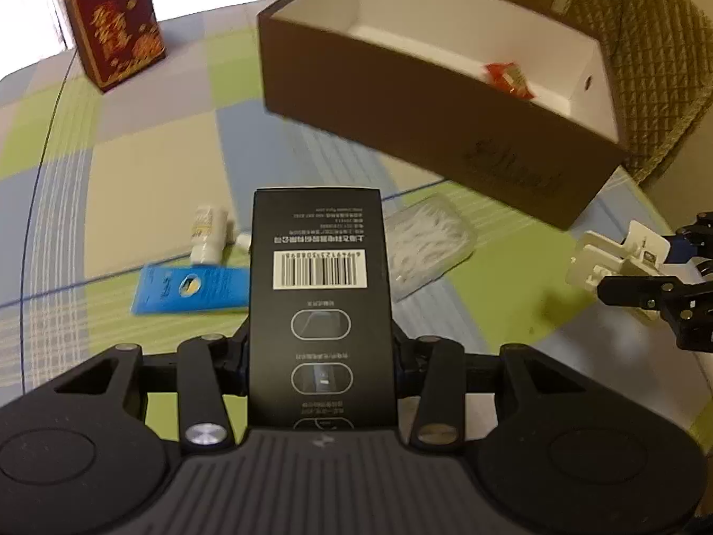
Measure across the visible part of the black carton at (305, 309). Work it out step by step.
True span ≈ 4.0 cm
Endpoints: (250, 309), (390, 309)
Span in pixels = 390 - 250 = 140 px
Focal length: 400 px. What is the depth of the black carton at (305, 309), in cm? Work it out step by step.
Depth = focal length * true span / span in pixels = 400 * 4.0 / 140 = 11.4 cm
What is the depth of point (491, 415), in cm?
23.3
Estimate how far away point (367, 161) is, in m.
0.366
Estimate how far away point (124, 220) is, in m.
0.320
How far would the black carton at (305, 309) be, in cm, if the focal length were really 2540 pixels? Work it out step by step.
Depth = focal length * true span / span in pixels = 2540 * 4.0 / 140 = 72.6 cm
